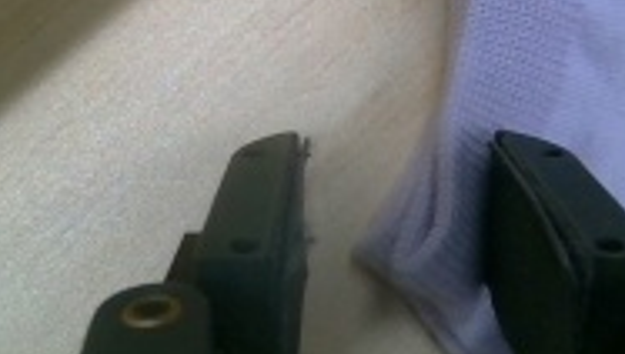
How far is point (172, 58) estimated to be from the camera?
115mm

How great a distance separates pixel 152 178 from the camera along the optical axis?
0.366ft

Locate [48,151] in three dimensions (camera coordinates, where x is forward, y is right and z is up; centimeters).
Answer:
(11.0, -4.0, 0.4)

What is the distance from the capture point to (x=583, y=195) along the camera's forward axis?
0.080 m

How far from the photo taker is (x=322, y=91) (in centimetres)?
11.7

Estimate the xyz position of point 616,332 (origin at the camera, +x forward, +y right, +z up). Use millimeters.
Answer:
(70, 30, -15)

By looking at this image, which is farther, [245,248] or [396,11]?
[396,11]

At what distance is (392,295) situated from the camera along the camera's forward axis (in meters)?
0.114

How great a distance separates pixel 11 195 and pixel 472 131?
68 mm

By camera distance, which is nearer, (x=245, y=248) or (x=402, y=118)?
(x=245, y=248)

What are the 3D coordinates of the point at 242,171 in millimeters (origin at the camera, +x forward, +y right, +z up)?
(88, -8, 1)

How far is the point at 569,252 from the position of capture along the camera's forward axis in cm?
7.3

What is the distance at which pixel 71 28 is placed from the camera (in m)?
0.113

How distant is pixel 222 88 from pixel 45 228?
0.034m

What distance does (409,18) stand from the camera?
121 millimetres

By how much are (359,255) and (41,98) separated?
5.4 centimetres

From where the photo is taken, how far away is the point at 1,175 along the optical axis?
0.108 m

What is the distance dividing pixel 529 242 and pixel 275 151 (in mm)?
33

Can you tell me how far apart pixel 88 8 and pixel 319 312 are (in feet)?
0.195
